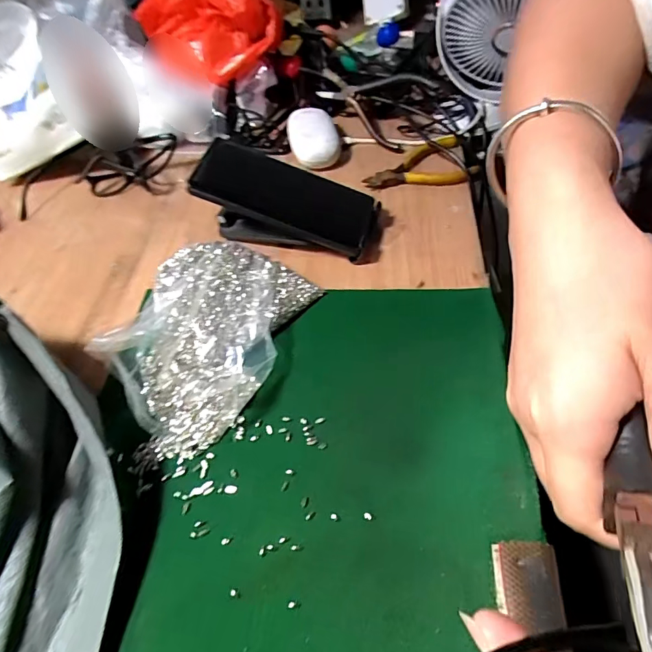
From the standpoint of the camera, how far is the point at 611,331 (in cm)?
14.0

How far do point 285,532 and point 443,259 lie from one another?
10.51 inches

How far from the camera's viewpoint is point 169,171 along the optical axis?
0.550 meters

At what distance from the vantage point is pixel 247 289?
1.220 feet

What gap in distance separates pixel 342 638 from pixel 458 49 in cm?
59.1

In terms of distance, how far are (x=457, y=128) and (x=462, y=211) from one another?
0.148 meters

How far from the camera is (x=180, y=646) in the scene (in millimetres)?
245

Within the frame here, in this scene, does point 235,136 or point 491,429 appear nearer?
point 491,429

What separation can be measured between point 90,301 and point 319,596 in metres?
0.329

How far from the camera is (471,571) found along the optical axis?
259mm

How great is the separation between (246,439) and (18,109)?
456 millimetres

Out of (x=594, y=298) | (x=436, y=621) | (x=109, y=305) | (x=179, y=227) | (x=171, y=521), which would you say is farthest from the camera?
(x=179, y=227)

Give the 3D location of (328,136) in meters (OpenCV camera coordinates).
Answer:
(0.003, -0.212, 0.499)

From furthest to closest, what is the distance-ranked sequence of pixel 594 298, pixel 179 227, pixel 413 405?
pixel 179 227 → pixel 413 405 → pixel 594 298

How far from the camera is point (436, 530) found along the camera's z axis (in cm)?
27.3

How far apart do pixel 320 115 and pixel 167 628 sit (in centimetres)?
51.3

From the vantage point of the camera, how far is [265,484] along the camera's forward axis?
0.298 meters

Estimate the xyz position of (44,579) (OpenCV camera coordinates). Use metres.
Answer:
(-0.166, 0.150, 0.263)

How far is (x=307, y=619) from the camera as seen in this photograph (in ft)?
0.820

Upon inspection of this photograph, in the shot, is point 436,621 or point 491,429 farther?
point 491,429

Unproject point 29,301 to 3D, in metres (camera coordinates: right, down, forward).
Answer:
(-0.284, -0.023, 0.427)

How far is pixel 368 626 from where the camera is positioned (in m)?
0.248

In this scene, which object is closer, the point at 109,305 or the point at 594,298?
the point at 594,298
